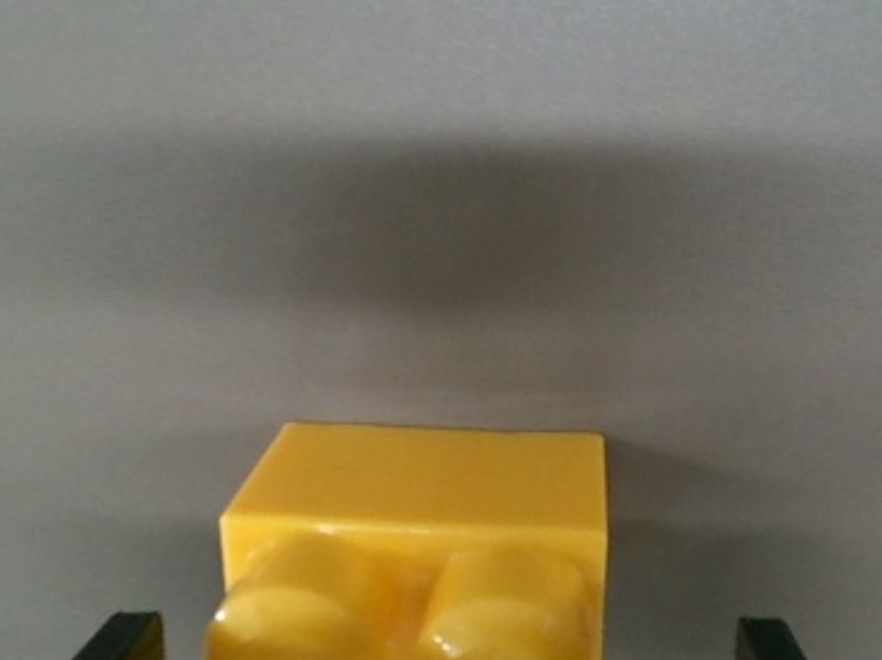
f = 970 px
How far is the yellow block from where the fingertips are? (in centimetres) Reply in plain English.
1.7 cm from the fingertips.
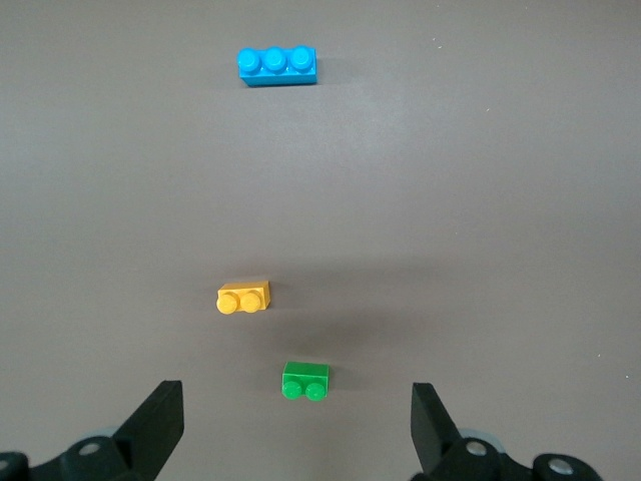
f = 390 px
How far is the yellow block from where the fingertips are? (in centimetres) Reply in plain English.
37.0 cm from the fingertips.
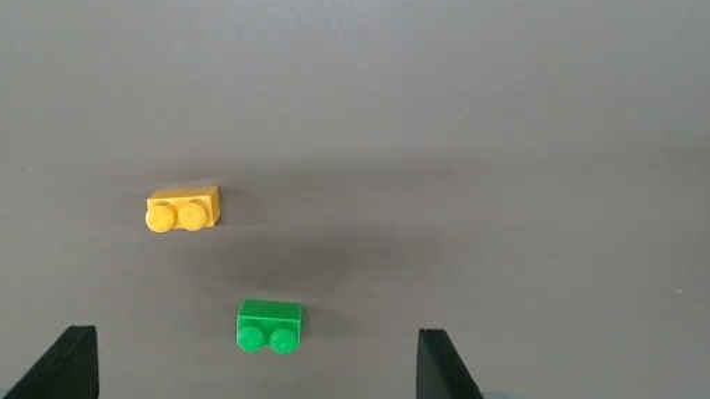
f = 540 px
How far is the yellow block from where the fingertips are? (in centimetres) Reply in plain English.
36.8 cm from the fingertips.
